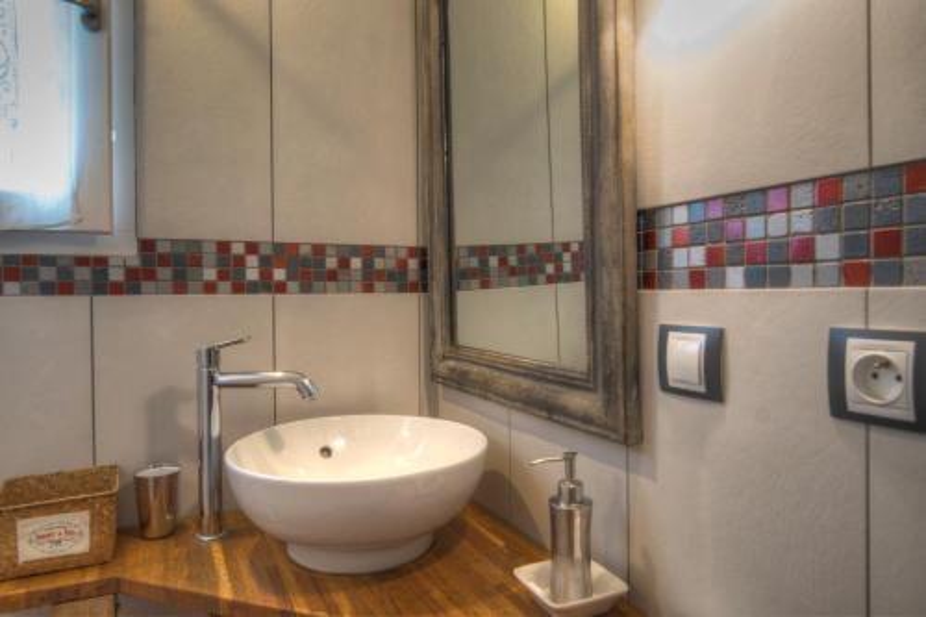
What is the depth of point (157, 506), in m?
1.039
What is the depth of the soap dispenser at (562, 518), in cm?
71.6
